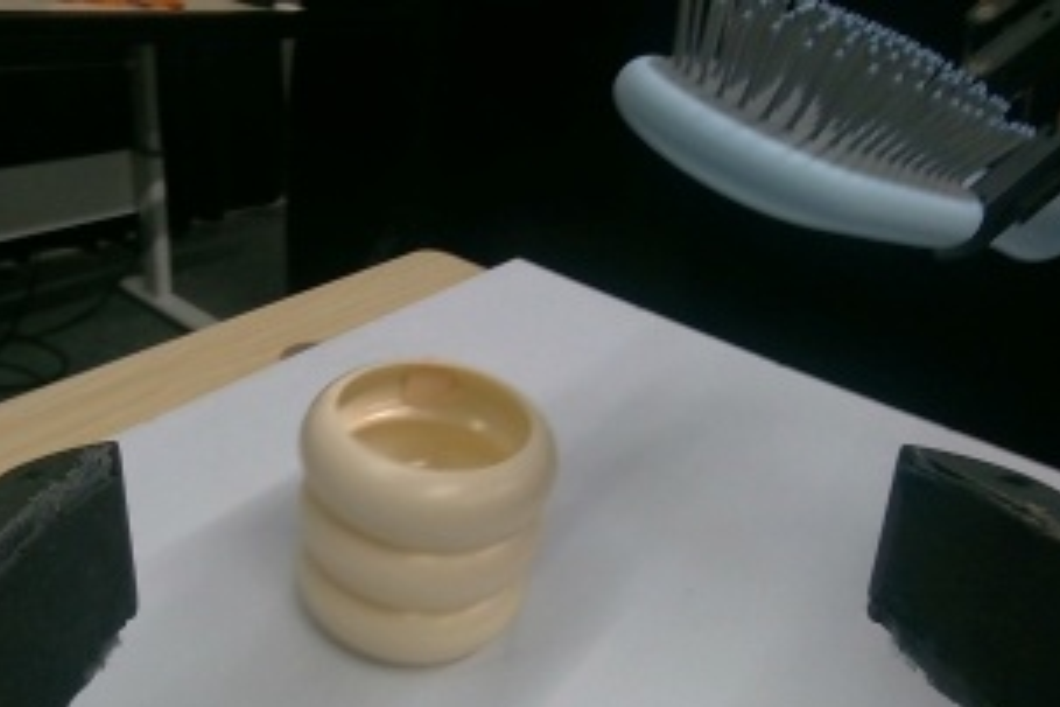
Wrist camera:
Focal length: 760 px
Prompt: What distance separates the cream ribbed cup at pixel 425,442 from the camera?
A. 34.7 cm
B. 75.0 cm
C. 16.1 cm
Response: A

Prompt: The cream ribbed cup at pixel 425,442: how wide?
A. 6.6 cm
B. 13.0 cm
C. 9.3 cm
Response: C

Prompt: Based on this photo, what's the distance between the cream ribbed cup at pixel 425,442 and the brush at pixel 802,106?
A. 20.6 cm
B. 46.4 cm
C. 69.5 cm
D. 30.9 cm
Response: A

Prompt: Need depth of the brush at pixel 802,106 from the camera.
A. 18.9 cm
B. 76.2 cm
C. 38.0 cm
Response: A

